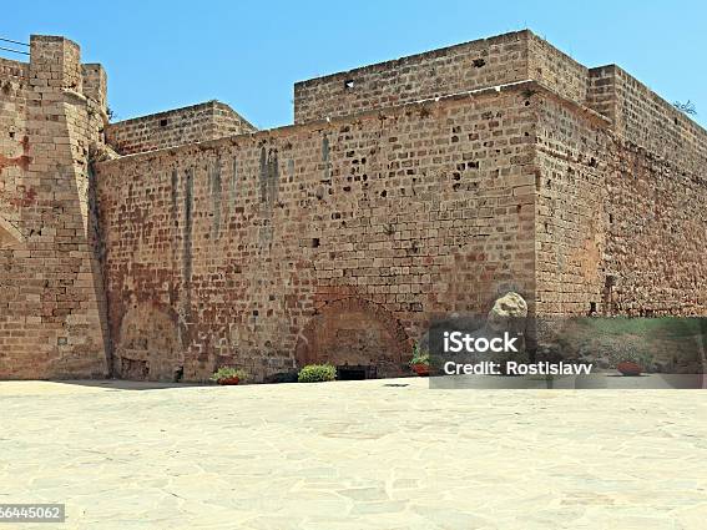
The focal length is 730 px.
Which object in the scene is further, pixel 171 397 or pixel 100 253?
pixel 100 253

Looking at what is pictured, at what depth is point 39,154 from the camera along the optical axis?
15.8 meters

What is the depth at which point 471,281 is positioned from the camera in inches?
442

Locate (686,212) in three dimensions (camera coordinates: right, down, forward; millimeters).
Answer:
(7468, -1175, 16321)

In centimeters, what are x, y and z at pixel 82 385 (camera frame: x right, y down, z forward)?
(-533, 238, 1446)

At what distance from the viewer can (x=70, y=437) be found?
248 inches

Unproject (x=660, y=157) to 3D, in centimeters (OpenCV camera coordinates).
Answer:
(643, -225, 1526)

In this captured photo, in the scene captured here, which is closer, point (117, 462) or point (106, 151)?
point (117, 462)

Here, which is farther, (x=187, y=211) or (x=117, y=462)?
(x=187, y=211)

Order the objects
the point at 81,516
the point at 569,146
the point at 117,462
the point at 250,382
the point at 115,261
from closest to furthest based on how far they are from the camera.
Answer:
1. the point at 81,516
2. the point at 117,462
3. the point at 569,146
4. the point at 250,382
5. the point at 115,261

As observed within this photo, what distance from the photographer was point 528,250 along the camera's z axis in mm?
10718

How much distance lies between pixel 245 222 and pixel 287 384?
4.42 meters

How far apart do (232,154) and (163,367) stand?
4.72 m

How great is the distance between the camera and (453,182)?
38.1ft

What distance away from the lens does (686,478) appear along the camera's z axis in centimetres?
439

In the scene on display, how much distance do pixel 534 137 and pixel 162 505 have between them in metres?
8.47

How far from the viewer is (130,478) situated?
466cm

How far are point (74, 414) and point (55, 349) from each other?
8593 mm

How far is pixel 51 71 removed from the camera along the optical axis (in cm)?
1601

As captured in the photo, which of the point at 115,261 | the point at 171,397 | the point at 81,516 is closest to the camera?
the point at 81,516

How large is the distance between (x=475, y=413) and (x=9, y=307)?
11919 mm

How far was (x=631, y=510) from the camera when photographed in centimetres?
376

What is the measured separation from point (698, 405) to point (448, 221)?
5117 mm
